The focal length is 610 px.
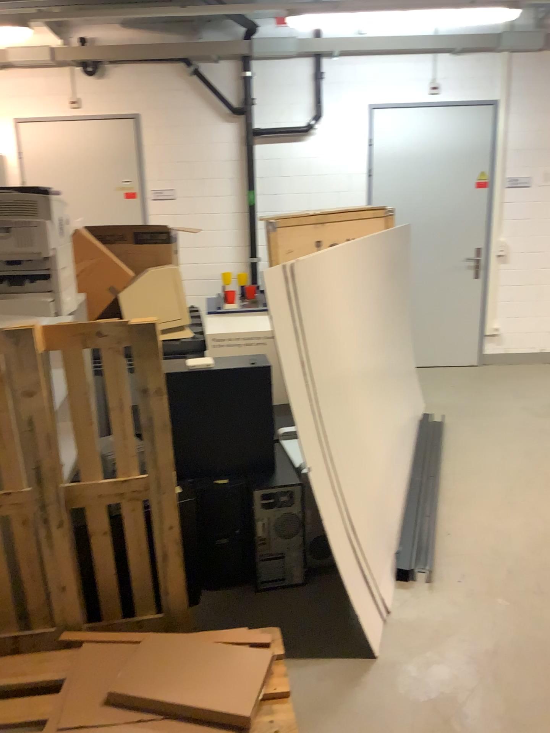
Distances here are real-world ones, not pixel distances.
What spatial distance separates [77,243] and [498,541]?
2.61 metres

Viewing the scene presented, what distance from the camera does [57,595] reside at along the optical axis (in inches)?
82.2

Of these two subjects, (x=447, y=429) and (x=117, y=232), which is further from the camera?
(x=447, y=429)

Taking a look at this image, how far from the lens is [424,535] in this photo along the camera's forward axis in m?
2.84

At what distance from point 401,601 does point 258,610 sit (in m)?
0.57

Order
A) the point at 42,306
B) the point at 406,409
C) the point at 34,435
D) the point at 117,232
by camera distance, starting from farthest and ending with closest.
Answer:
the point at 406,409, the point at 117,232, the point at 42,306, the point at 34,435

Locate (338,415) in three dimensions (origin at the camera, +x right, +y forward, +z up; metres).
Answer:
(0.26, 2.48, -0.23)

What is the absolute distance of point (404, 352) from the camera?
14.1 feet

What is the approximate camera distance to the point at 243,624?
7.50 ft

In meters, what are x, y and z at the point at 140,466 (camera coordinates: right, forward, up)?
(-0.48, 2.20, -0.39)

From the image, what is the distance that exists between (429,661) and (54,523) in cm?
135

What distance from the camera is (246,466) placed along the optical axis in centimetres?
251

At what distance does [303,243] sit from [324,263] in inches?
47.4

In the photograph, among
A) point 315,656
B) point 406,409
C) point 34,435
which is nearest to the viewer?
point 34,435

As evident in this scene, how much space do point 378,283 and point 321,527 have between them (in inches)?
62.0

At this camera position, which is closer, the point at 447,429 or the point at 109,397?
the point at 109,397

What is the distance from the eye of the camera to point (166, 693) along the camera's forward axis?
1736mm

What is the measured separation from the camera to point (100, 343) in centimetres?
196

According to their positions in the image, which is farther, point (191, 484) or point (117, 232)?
point (117, 232)

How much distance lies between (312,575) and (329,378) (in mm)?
872

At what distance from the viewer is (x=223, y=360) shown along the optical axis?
2514 mm

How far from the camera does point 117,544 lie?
2178mm

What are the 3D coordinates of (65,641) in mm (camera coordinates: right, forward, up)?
(-696, 2031, -947)
